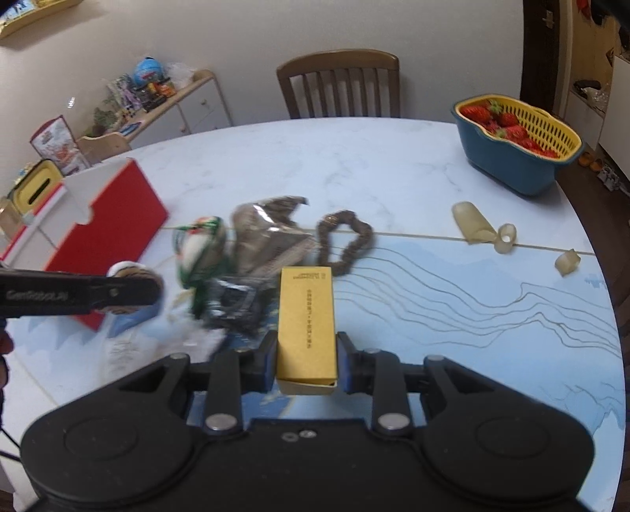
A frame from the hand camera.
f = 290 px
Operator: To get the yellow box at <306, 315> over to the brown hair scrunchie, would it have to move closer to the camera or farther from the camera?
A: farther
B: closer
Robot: A: farther
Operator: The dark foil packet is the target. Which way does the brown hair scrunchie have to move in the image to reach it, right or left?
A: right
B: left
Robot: B: left
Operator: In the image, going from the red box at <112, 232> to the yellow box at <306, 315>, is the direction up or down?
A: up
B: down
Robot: B: down
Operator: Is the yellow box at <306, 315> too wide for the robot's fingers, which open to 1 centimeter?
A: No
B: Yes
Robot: B: Yes
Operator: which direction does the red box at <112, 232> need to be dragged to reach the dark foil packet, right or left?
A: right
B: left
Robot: A: right
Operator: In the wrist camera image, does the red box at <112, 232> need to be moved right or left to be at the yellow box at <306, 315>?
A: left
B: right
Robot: B: right
